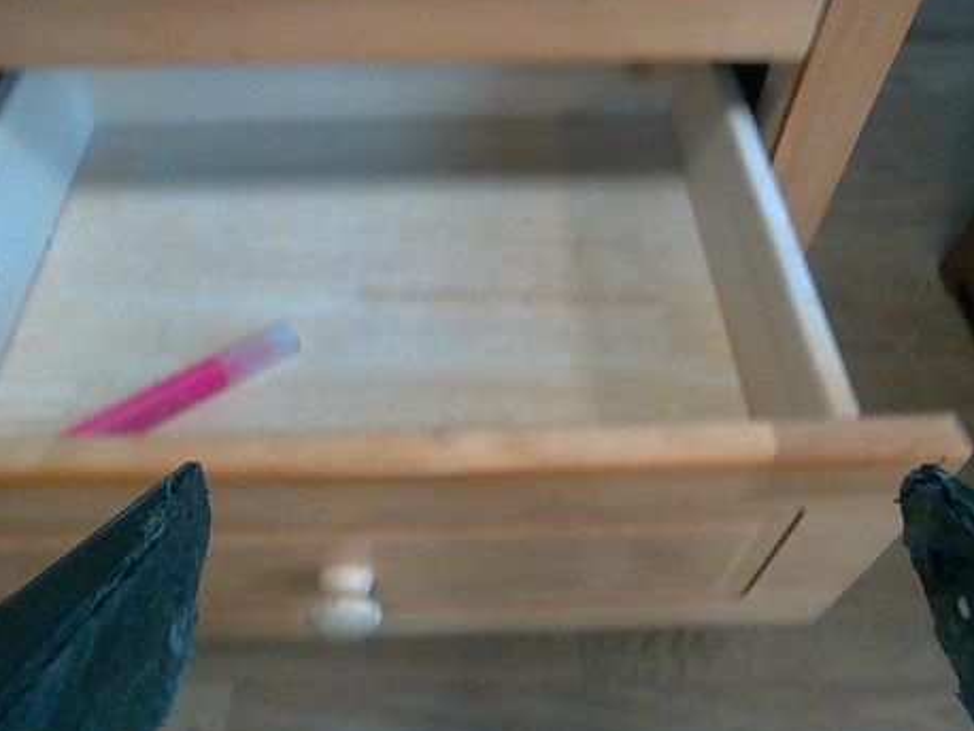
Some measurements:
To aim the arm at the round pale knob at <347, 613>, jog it 5 cm to the left and 15 cm down.
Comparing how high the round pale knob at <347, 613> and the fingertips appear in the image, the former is lower.
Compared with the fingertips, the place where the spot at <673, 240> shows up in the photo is higher.
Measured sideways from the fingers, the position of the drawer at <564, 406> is 3 cm to the right.
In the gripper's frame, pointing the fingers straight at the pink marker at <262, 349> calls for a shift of 10 cm to the left and 14 cm down.
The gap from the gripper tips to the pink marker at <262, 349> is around 29 cm.
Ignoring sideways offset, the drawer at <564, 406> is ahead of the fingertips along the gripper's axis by 22 cm.
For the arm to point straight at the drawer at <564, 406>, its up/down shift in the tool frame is 16 cm down.
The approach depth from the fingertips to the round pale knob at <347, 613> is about 11 cm.
